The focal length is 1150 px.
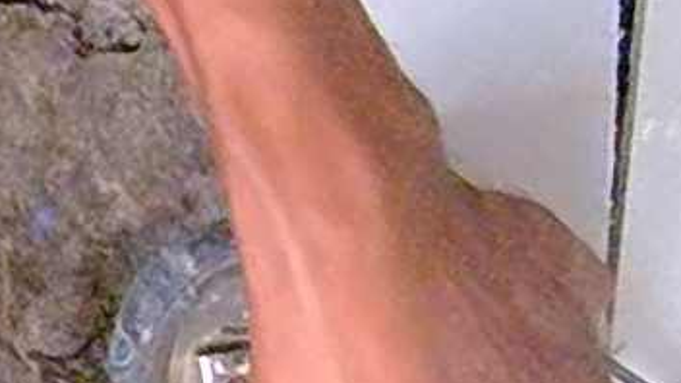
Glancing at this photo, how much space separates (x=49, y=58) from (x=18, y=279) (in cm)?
8.5

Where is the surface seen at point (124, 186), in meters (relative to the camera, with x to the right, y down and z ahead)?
(-0.076, -0.002, 0.399)

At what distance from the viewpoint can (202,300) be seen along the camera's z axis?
254 millimetres

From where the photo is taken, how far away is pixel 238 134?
20.5cm

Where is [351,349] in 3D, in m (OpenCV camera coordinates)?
(0.002, 0.029, 0.211)

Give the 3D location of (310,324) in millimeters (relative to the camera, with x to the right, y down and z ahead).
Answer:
(-6, 24, 210)

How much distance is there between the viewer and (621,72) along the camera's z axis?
0.360m

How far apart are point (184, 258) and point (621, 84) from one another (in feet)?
0.542

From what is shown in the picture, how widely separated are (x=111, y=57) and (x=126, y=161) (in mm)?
43

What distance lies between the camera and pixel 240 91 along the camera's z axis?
0.204 metres

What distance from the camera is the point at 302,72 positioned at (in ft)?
0.674

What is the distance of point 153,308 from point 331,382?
0.192 feet

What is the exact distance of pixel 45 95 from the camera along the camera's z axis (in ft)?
1.344

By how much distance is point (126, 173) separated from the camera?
0.400 m

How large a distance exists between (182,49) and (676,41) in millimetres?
208

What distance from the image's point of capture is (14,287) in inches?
14.92

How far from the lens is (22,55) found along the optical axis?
41.6 centimetres
